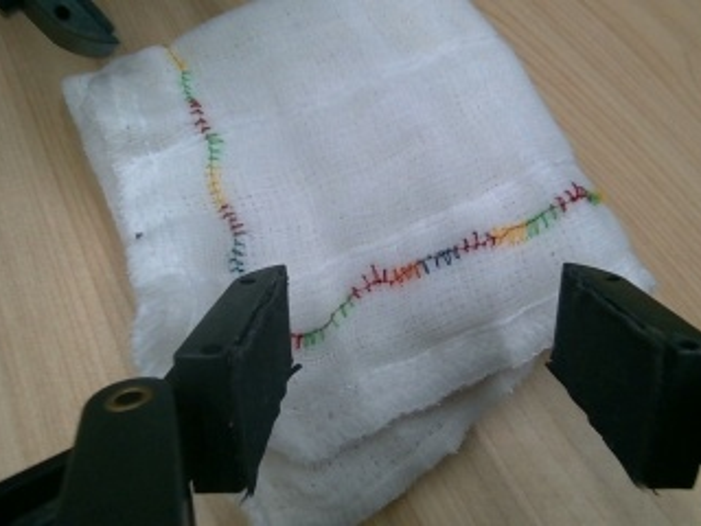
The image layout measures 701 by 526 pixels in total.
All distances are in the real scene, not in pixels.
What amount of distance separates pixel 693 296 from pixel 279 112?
0.466 feet

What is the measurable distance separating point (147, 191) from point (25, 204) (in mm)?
49

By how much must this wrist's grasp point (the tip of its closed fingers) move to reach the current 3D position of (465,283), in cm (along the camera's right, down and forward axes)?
(1.2, -0.1, 0.4)

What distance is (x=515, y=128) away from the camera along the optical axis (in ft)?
0.409

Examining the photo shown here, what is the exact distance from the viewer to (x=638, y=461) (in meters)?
0.068

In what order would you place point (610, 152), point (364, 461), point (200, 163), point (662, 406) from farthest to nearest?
point (610, 152)
point (200, 163)
point (364, 461)
point (662, 406)

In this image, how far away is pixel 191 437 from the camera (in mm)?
68

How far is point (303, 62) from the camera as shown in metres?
0.141

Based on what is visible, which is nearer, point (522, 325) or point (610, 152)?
point (522, 325)

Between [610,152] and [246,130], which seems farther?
[610,152]

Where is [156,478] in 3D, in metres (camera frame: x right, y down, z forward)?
(-0.020, 0.023, 0.052)

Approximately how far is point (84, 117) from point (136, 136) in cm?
2.8

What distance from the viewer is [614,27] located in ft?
0.655

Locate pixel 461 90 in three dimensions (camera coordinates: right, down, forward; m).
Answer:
(0.031, -0.048, 0.130)

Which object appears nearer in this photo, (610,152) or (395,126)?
(395,126)

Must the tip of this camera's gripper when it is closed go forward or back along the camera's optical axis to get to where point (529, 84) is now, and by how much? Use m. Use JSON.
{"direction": "forward", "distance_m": 0.024}

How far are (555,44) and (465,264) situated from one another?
13.2 cm

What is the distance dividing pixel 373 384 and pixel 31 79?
0.511 ft

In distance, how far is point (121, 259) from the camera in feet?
0.465

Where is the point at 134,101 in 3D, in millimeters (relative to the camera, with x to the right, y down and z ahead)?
(-61, -46, 139)

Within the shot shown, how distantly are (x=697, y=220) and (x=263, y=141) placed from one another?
150 millimetres

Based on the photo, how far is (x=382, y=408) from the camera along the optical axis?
0.367ft

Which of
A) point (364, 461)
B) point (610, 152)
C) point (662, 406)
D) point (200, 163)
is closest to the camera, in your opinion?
point (662, 406)

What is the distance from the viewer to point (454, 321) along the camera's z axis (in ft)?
0.376

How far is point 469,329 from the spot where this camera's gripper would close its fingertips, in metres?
0.016

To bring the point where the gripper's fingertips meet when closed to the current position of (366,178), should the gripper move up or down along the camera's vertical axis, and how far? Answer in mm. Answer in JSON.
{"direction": "up", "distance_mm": 29}

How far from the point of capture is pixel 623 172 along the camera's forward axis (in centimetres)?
16.6
